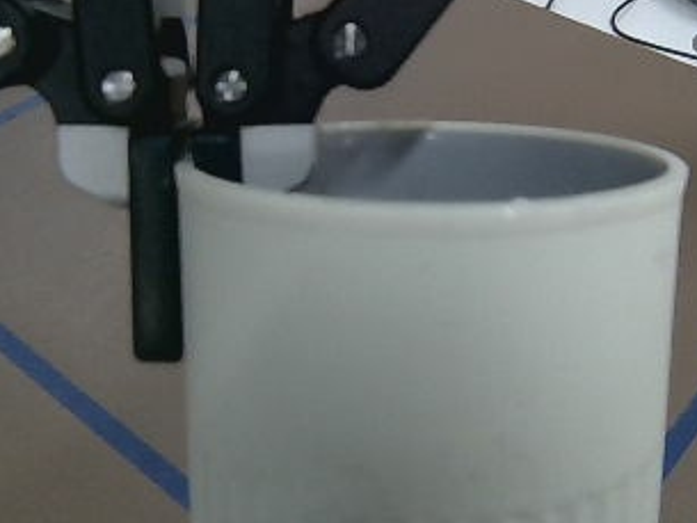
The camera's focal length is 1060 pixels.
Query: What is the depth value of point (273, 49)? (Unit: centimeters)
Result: It's about 17cm away.
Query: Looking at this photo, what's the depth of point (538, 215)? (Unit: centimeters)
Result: The depth is 14cm.
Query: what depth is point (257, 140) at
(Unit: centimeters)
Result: Estimated at 18cm.
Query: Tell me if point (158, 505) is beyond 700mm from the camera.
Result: no
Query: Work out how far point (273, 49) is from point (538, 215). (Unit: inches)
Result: Around 2in, point to point.
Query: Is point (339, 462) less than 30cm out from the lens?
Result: yes
